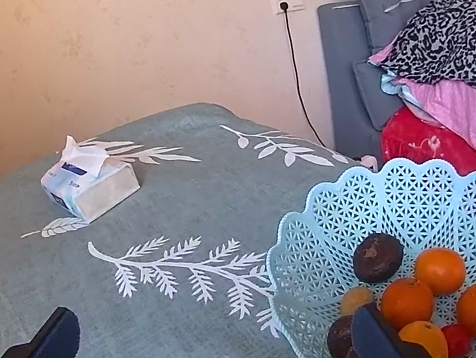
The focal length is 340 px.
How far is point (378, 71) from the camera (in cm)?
129.3
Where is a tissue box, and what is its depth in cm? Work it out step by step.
Pixel: (90, 187)
Opposite edges: (71, 213), (109, 152)
Apparent size = sqrt((109 - 71)^2 + (213 - 152)^2) = 72 px
True size ≈ 8.9 cm
Distance = focal length * true size / apparent size = 340 * 8.9 / 72 = 42.0 cm
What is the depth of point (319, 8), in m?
1.355
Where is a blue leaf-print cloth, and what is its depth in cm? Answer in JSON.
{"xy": [136, 345], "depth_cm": 25.3}
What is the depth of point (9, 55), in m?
0.912
